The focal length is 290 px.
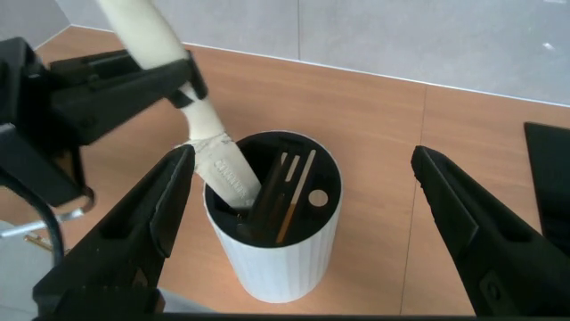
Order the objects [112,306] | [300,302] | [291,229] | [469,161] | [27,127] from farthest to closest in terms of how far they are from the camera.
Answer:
[469,161]
[300,302]
[291,229]
[27,127]
[112,306]

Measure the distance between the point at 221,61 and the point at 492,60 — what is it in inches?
25.07

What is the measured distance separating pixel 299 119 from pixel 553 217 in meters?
0.483

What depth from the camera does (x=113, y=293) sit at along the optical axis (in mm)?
64

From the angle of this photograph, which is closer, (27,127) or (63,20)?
(27,127)

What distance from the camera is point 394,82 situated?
0.684m

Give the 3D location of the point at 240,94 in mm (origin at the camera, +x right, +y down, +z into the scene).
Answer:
(-105, -158, 718)

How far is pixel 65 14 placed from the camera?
899 millimetres

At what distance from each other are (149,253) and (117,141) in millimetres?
669

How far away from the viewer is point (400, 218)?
1.598 ft

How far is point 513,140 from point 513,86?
131 mm

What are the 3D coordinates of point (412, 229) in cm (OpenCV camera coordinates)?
(21.3, 11.5, 47.3)

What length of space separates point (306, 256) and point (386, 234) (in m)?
0.210

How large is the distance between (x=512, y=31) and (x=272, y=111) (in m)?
0.491

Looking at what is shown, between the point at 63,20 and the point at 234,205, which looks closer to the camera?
the point at 234,205

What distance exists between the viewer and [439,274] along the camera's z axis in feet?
1.394

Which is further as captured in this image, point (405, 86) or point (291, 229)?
point (405, 86)

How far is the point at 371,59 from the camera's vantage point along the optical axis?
0.677 m

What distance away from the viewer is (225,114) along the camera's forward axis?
681 mm

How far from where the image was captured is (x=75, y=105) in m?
0.174

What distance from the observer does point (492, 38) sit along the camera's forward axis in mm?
557

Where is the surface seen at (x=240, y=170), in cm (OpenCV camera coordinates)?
(-4.4, 1.2, 30.1)

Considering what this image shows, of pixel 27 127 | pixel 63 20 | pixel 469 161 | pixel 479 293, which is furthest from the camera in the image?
pixel 63 20
